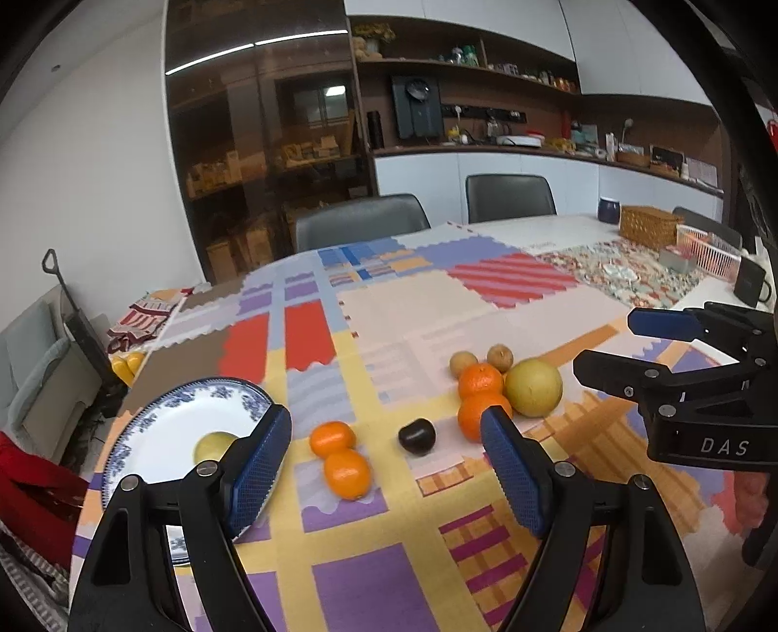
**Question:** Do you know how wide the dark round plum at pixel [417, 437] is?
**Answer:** Somewhere near 2.7 centimeters.

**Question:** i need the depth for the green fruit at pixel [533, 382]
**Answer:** About 20.7 centimeters.

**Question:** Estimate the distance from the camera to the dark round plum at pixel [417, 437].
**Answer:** Around 20.5 centimeters.

